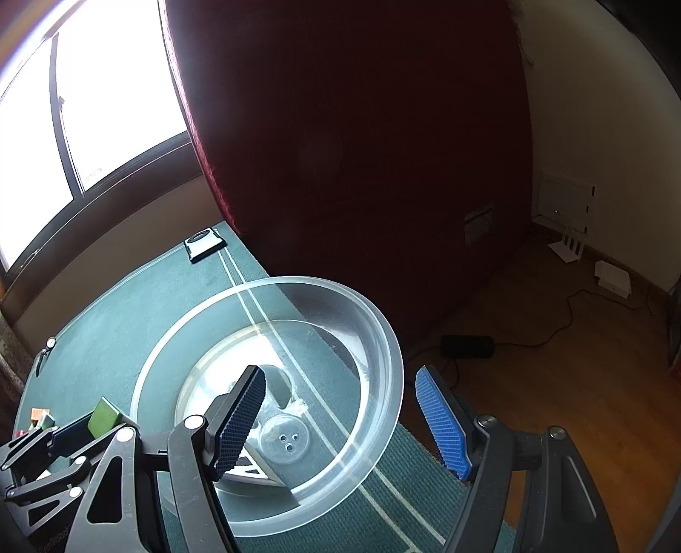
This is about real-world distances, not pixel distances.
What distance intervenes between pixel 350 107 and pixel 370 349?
23.25 inches

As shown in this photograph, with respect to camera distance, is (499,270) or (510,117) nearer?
(510,117)

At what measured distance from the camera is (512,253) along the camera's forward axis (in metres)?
1.292

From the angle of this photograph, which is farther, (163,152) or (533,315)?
(533,315)

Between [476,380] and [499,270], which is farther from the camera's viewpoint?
[499,270]

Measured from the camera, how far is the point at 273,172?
492 millimetres

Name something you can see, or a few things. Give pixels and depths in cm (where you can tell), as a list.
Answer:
- bowl [383, 323]: 18.1 cm
- green box [104, 417]

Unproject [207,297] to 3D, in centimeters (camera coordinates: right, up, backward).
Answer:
(-18.0, 0.3, -31.7)

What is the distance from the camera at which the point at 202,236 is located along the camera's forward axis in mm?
497

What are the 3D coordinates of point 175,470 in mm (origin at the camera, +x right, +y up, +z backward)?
(-44, -45, -48)

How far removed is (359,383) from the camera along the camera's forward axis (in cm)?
18.3

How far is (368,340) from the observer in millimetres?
186

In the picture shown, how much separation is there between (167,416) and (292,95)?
0.594m

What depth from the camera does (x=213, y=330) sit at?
24.5cm

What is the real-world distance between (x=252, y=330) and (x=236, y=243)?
245 millimetres

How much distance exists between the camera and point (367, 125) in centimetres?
54.7

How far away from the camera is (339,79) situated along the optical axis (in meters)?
0.453

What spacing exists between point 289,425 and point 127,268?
2.505 ft
